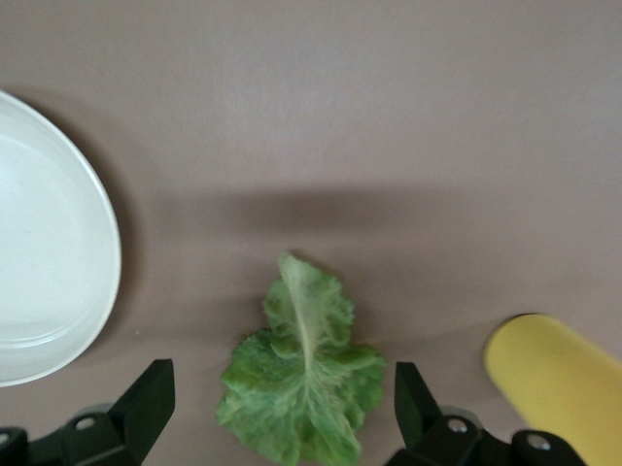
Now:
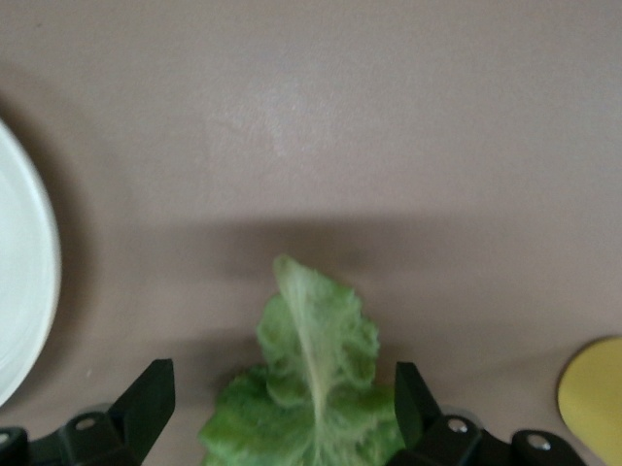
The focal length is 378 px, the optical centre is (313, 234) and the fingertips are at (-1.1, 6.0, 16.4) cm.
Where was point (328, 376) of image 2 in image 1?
[315, 337]
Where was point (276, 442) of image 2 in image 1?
[277, 383]
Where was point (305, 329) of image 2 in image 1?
[299, 304]
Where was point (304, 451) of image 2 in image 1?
[297, 391]
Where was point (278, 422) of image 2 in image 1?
[278, 370]
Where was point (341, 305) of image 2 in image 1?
[326, 287]
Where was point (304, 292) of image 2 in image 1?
[299, 279]
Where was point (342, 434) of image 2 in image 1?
[325, 379]
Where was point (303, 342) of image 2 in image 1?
[298, 313]
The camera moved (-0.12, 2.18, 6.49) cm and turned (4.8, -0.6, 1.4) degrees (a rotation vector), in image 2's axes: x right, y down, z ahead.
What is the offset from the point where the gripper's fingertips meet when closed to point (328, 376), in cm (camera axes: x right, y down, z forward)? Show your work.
Match in image 1: (315, 337)
Lens distortion: small
With the camera's turn undone = (315, 337) rotated by (-4.8, 0.6, -1.4) degrees = (322, 372)
Parallax in x = 322 − 328 = -6 px, too small to triangulate
Depth ≈ 18.7 cm
Right of the camera = (x − centre x) × depth ÷ focal length = (328 − 313) × 18.7 ÷ 378 = 0.7 cm
Down from the camera = (y − centre y) × depth ÷ focal length = (376 − 234) × 18.7 ÷ 378 = 7.0 cm
Offset = (right, down, depth) − fingertips = (0.7, 7.0, 18.7) − (-1.1, 6.0, 16.4) = (1.8, 1.0, 2.3) cm
If I closed now, would that point be between the fingertips? no
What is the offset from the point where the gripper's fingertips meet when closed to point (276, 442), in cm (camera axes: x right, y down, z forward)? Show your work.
Match in image 1: (277, 383)
Lens distortion: small
With the camera's turn undone = (277, 383) rotated by (-4.8, 0.6, -1.4) degrees = (284, 422)
Parallax in y = 422 − 442 = -20 px
Pixels from centre = 422 − 234 = 188 px
Depth = (focal length × move down − pixels from centre × move ahead) ÷ parallax = (378 × 2.18 − 188 × 6.49) ÷ (-20) = (824.04 − 1220.12) ÷ (-20) = -396.08 ÷ (-20) = 19.8 cm
Right of the camera = (x − centre x) × depth ÷ focal length = (276 − 313) × 19.8 ÷ 378 = -1.9 cm
Down from the camera = (y − centre y) × depth ÷ focal length = (442 − 234) × 19.8 ÷ 378 = 10.9 cm
Offset = (right, down, depth) − fingertips = (-1.9, 10.9, 19.8) − (-1.1, 6.0, 16.4) = (-0.8, 4.9, 3.4) cm
If I closed now, would that point be between the fingertips? no
